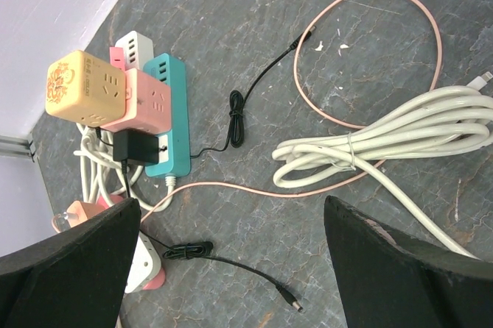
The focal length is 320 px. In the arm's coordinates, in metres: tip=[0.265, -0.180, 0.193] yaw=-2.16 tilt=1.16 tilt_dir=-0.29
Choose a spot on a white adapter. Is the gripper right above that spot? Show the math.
White adapter: at (137, 45)
Where the gripper would land: (339, 213)
Offset right in the picture ≈ -0.253 m
Offset up in the picture ≈ 0.238 m
Picture right, in the arm's axes = (cos(yaw), sin(yaw)) = (cos(-2.16), sin(-2.16)) = (-0.556, -0.831)
Picture up, in the arm's axes = (-sin(yaw), cos(yaw)) = (0.831, -0.556)
Move = offset right × picture right + offset up × picture up = -0.253 × (-0.556, -0.831) + 0.238 × (0.831, -0.556) = (0.338, 0.078) m
Goal = tip + move = (0.265, -0.180) + (0.338, 0.078) = (0.603, -0.102) m
Distance to move = √(0.338² + 0.078²) = 0.347 m
Lined up (within 0.02 m)? 0.347 ≥ 0.02, so no
